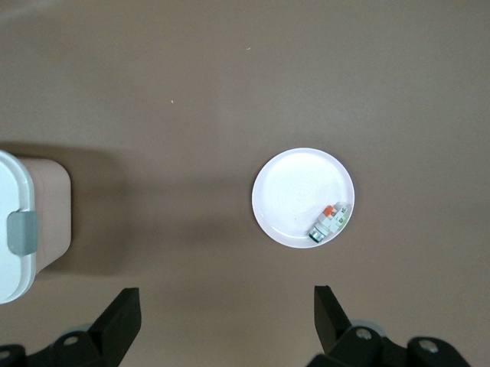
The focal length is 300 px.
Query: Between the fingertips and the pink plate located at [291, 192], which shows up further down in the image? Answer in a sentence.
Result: In the image, the fingertips appear further down.
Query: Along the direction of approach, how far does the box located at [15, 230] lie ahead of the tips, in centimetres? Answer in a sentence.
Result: The forward distance from the fingertips along the tool axis to the box located at [15, 230] is 26.3 cm.
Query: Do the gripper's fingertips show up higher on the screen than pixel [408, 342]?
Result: Yes.
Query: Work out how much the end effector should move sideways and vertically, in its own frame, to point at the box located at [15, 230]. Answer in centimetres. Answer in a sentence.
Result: To center the box located at [15, 230] on the tool axis, the gripper moves 32.2 cm to the left and 3.7 cm down.
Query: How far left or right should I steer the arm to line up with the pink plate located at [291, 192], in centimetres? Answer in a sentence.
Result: The lateral offset of the pink plate located at [291, 192] from the gripper fingertips is 9.7 cm to the right.
